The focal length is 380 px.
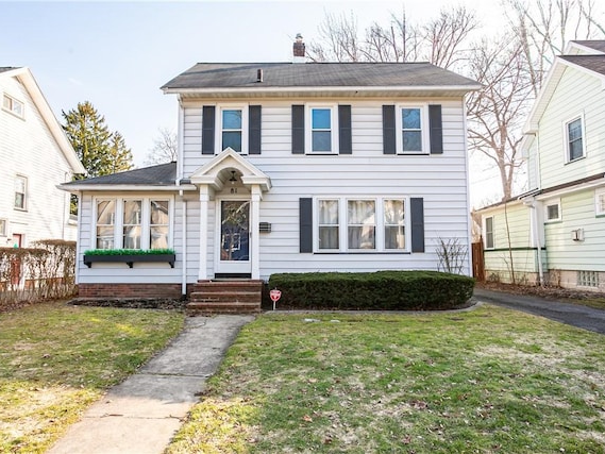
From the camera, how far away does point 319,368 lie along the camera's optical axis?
14.6ft

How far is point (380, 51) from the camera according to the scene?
2159 centimetres

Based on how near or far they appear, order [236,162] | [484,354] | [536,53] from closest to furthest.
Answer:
[484,354], [236,162], [536,53]

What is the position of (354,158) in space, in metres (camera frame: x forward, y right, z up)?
(10.53, 1.42, 1.87)

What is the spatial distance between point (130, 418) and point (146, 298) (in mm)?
7406

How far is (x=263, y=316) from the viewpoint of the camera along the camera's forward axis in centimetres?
795

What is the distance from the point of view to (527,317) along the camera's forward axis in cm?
771

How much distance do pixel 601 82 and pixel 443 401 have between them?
11966 millimetres

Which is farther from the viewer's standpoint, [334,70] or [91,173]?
[91,173]

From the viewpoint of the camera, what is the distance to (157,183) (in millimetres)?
10101

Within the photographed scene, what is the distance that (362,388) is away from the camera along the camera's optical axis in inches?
153

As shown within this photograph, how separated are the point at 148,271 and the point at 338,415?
820 centimetres

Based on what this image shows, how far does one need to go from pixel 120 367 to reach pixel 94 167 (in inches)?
1068

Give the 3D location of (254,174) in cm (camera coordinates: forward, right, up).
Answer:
(941, -119, 129)

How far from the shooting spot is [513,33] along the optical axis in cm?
2119

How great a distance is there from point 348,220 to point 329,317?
3.42 m

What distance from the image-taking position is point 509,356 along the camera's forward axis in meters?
4.95

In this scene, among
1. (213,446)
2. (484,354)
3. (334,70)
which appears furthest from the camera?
(334,70)

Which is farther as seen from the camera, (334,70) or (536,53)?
(536,53)

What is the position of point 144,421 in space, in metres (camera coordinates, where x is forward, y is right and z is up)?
(3.14, -1.32, -1.62)

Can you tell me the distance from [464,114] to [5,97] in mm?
16460

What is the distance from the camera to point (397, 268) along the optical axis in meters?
10.4

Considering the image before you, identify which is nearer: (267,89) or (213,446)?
(213,446)
